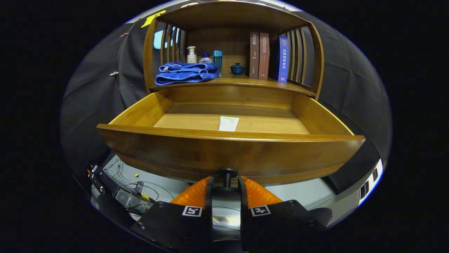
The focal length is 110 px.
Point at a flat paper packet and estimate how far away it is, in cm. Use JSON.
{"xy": [228, 123], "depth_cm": 30.8}
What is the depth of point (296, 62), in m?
0.328
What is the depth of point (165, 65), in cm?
26.9
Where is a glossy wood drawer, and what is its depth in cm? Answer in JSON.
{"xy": [231, 151], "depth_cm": 12.1}
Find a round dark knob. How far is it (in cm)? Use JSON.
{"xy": [227, 173], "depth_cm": 13.8}
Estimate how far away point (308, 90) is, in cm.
29.4
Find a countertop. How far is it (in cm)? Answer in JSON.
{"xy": [245, 83], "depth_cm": 27.4}
